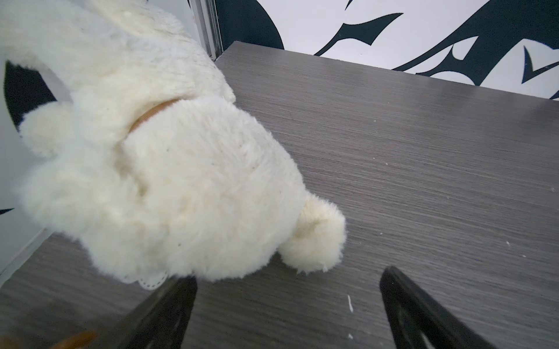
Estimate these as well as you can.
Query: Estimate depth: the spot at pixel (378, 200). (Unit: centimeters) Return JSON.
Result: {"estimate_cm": 19.9}
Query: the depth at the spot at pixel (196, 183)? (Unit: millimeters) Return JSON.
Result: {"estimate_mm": 84}
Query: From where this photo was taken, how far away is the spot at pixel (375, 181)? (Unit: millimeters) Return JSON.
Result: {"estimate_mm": 214}
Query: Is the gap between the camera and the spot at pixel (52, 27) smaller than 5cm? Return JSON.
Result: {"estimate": false}
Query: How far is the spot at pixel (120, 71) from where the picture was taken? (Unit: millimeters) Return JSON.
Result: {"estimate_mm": 117}
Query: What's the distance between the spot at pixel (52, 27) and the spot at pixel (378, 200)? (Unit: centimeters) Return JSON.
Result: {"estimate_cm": 27.4}
